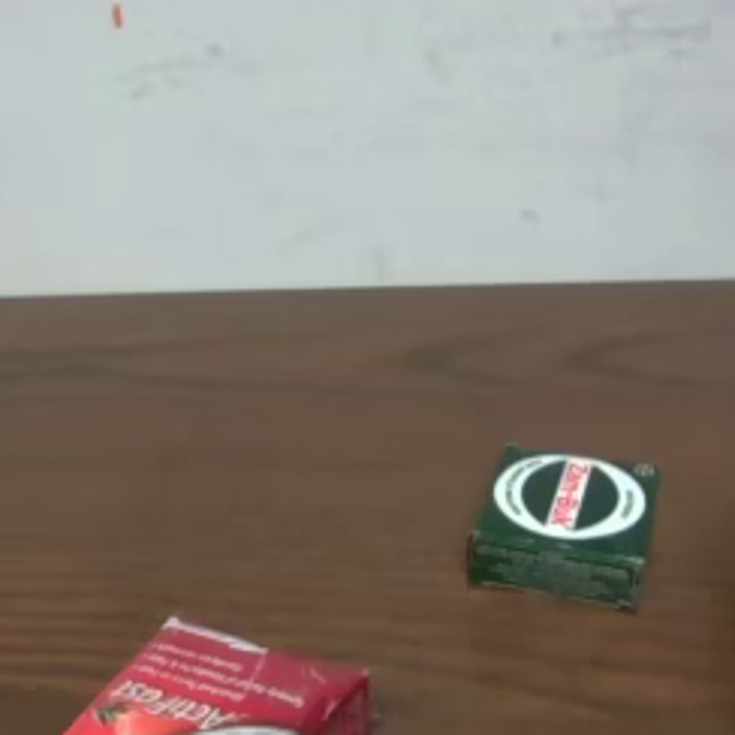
A gripper closing on the round label @ (570, 495) needs an opening of about 2.2 in.
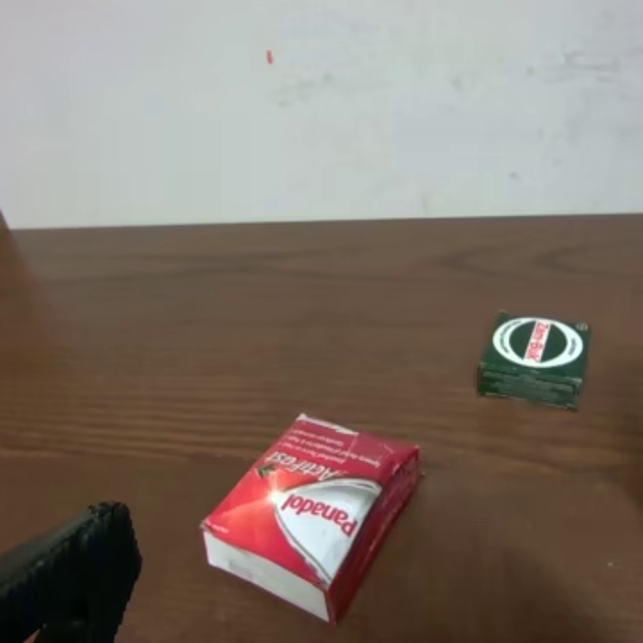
A gripper closing on the red Panadol box @ (295, 529) needs an opening of about 2.9 in.
